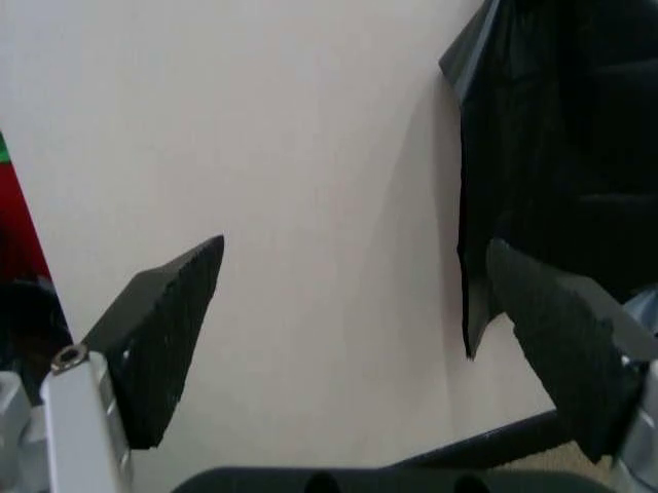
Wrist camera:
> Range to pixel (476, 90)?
Pixel (476, 90) sits about 13.5 inches away.
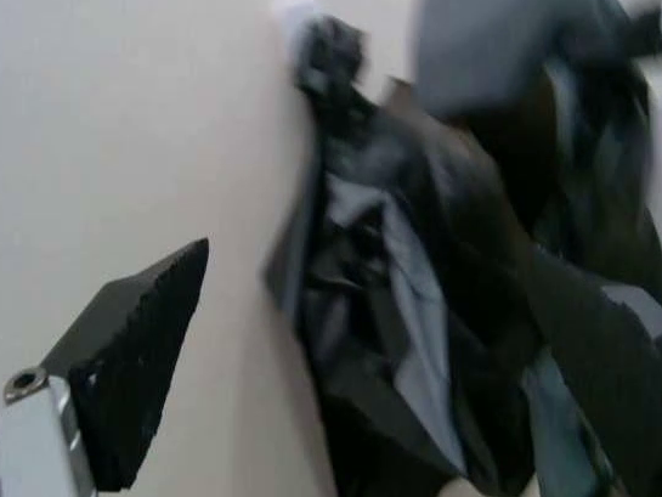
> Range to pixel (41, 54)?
Pixel (41, 54) sits about 11.2 inches away.
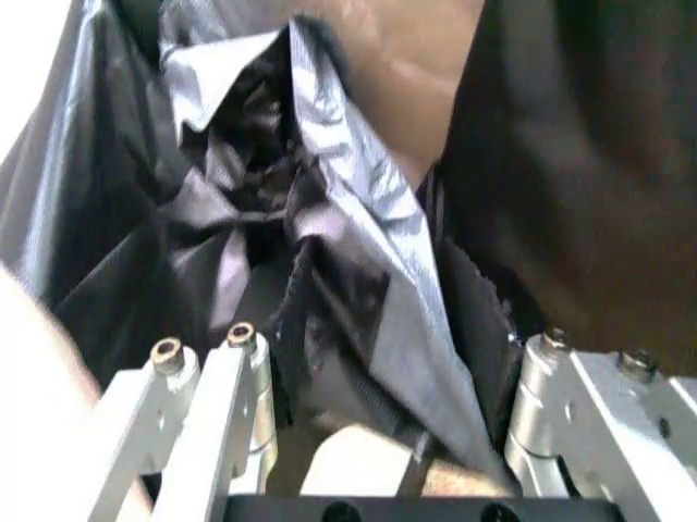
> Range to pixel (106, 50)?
Pixel (106, 50) sits about 6.8 inches away.
